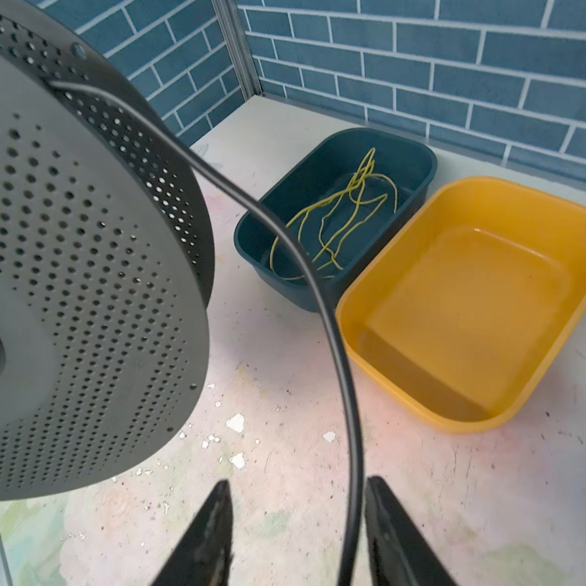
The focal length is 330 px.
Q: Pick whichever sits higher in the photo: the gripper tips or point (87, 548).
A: The gripper tips.
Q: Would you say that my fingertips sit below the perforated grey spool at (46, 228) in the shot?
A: Yes.
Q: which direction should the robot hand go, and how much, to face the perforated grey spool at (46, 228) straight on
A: 7.0 cm to the left, 6.4 cm up.
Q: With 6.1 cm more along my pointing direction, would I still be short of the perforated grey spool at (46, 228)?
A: No.
